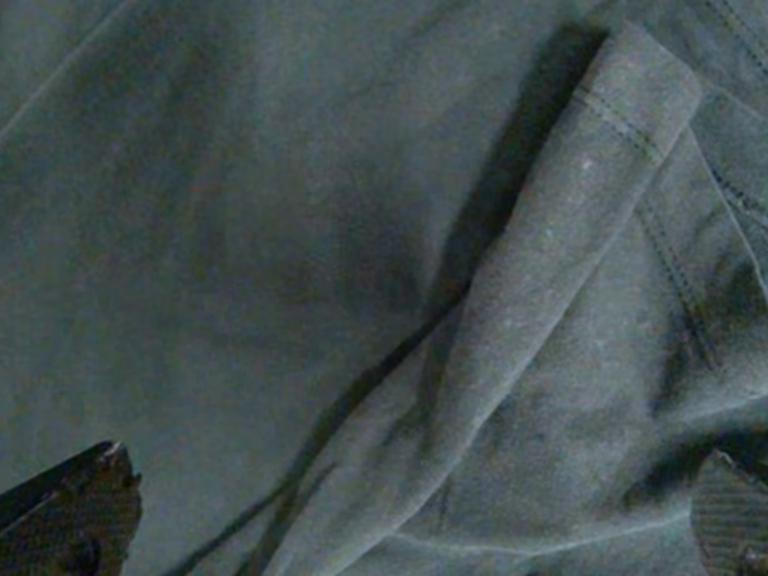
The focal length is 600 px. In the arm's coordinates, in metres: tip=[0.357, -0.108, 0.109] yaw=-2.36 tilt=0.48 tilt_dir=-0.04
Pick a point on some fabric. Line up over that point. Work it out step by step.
Fabric: at (431, 222)
Going straight down, the gripper lands at: (524, 339)
Offset right in the image ≈ -0.035 m
Offset up in the image ≈ 0.037 m
Image right, in the arm's axes = (cos(yaw), sin(yaw)) = (cos(-2.36), sin(-2.36)) = (-0.710, -0.704)
Image up, in the arm's axes = (-sin(yaw), cos(yaw)) = (0.704, -0.710)
Move = offset right × image right + offset up × image up = -0.035 × (-0.710, -0.704) + 0.037 × (0.704, -0.710) = (0.051, -0.002) m
New position = tip + move = (0.357, -0.108) + (0.051, -0.002) = (0.408, -0.110) m
Distance to move = √(0.051² + (-0.002)²) = 0.051 m
Lined up to begin with (within 0.02 m)? 0.051 ≥ 0.02, so no
